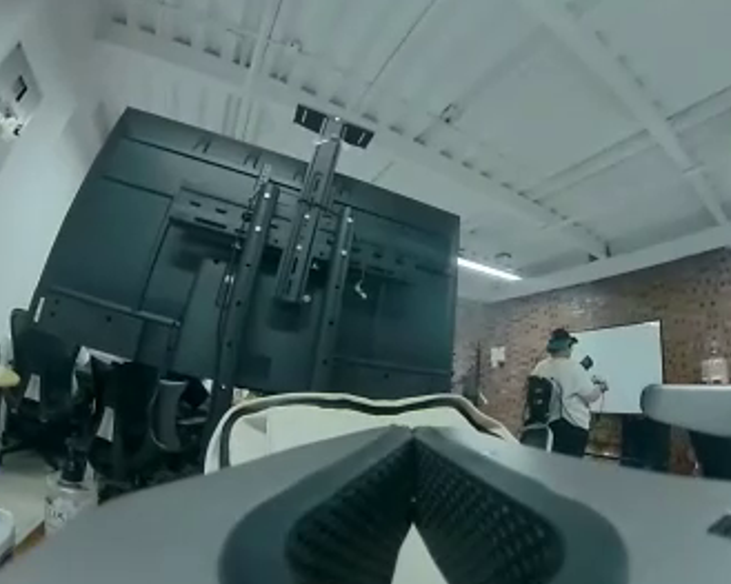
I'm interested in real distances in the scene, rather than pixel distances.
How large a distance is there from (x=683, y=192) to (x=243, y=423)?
13.230 ft

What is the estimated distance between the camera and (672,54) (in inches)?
48.94

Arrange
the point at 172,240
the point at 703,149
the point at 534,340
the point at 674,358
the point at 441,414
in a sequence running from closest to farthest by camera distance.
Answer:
1. the point at 441,414
2. the point at 172,240
3. the point at 703,149
4. the point at 674,358
5. the point at 534,340

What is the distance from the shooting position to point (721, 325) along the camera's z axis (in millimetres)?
2345

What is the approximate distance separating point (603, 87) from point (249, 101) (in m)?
2.490

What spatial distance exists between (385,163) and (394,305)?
7.802ft

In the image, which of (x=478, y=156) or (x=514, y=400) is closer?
(x=478, y=156)

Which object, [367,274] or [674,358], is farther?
[674,358]

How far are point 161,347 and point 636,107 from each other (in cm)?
268.9

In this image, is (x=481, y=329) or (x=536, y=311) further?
(x=481, y=329)

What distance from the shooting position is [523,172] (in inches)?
109.71

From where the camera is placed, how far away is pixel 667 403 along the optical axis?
0.509 feet

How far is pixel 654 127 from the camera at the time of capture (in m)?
1.641

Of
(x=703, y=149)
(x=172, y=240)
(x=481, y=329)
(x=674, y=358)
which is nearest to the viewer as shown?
(x=172, y=240)

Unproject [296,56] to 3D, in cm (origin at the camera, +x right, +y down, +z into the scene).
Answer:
(-50.9, -157.6, 196.7)

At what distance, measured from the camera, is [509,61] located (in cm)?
170.1

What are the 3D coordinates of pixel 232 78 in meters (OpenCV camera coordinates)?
(-0.983, -1.474, 2.062)

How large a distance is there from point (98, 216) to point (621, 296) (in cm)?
478.4

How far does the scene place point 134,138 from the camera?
86.8 cm

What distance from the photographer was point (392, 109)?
235.7 cm

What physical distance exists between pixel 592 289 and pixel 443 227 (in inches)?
153.12

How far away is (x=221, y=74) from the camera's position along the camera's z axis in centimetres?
203.0

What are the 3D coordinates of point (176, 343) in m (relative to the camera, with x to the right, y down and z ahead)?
(-0.464, 0.130, 0.791)
